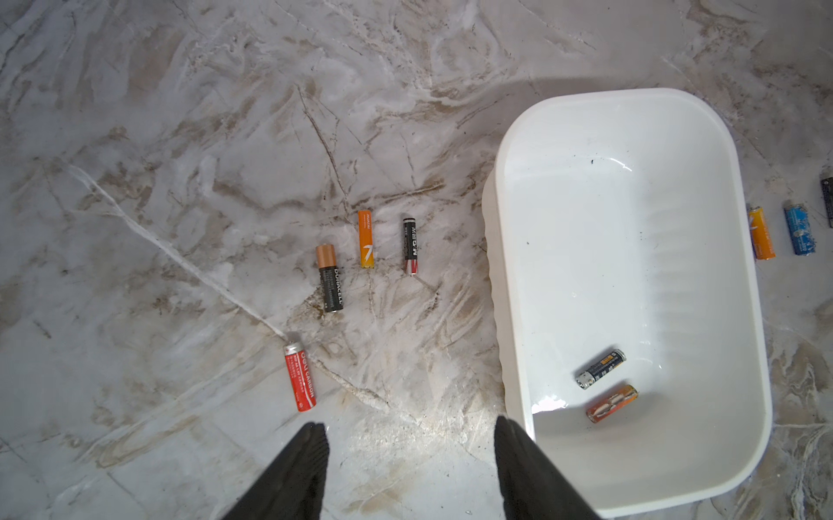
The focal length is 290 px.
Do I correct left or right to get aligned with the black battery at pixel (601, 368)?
right
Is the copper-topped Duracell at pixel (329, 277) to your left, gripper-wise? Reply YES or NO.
YES.
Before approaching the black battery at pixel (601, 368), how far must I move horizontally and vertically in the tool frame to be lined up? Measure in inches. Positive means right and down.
[+6.1, +3.4]
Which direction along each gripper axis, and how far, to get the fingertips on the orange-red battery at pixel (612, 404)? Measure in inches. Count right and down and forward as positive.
[+6.4, +4.3, +4.1]
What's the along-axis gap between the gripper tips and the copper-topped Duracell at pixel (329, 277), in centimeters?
13.3
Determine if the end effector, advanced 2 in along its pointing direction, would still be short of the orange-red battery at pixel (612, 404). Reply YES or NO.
YES.
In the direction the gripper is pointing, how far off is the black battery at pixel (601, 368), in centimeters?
11.7
